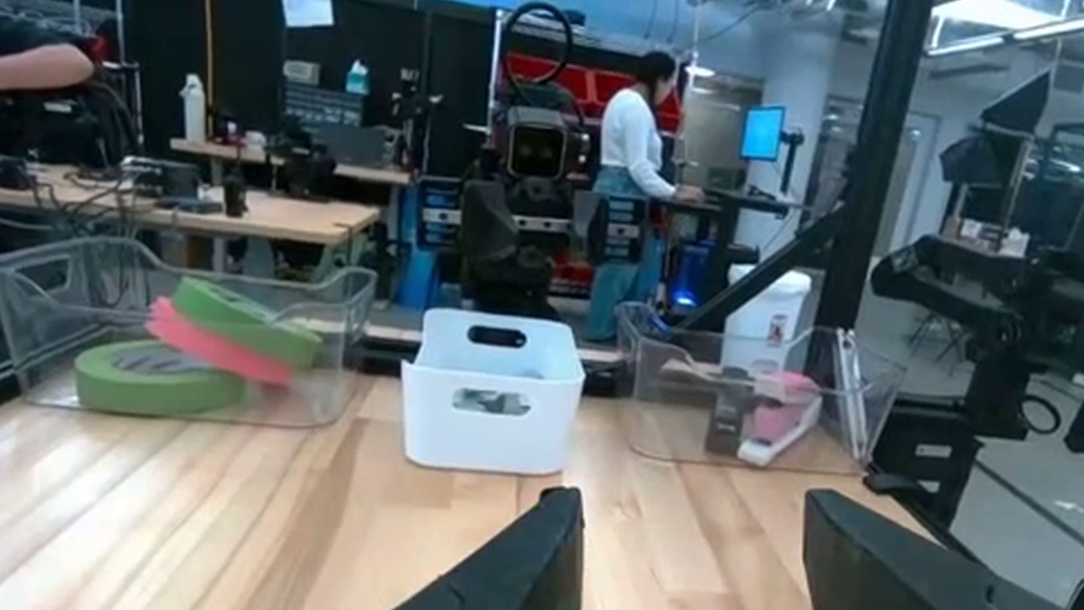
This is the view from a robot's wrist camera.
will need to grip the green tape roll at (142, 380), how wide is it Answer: About 0.06 m
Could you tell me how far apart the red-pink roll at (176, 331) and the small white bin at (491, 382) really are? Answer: About 0.27 m
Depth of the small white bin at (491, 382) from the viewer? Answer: About 0.53 m
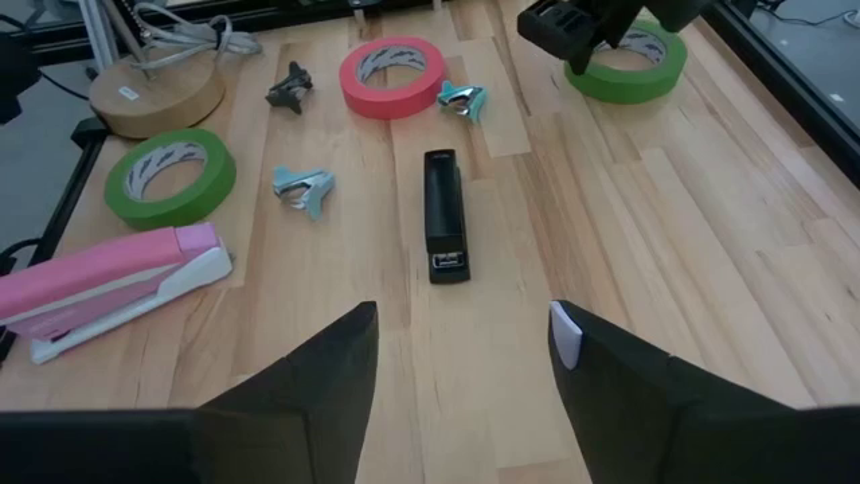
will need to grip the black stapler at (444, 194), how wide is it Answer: About 0.03 m
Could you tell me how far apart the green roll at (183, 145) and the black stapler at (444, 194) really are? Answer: About 0.30 m
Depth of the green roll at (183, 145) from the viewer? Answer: About 0.46 m
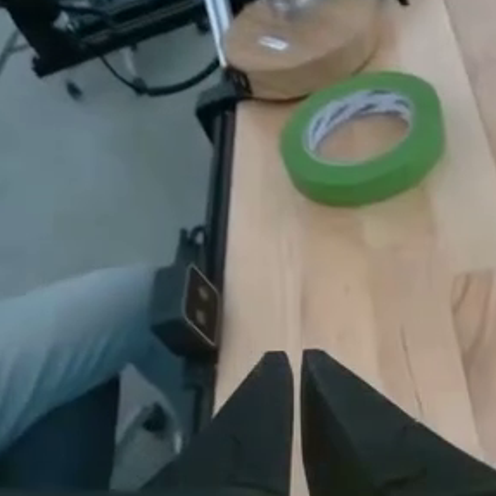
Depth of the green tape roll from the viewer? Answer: About 0.39 m
